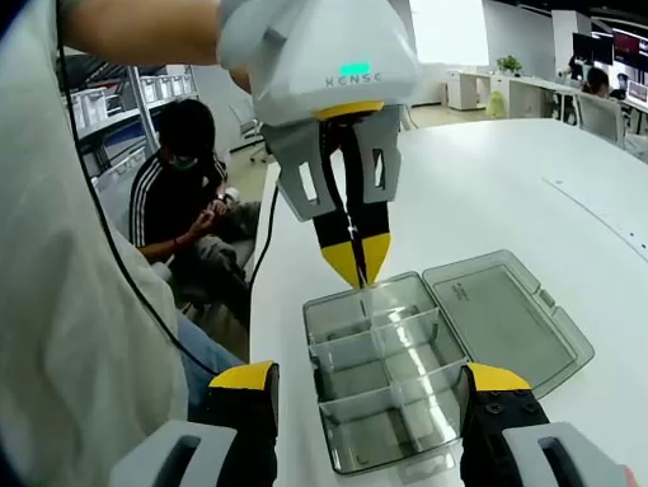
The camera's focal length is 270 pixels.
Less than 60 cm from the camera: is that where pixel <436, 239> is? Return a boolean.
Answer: true
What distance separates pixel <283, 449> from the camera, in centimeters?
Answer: 18.3 cm
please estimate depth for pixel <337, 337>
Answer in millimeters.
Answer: 267 mm
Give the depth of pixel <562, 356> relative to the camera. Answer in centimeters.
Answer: 15.5 cm
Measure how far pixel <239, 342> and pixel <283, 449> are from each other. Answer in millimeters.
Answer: 1100 mm
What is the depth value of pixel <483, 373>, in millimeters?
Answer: 82 mm
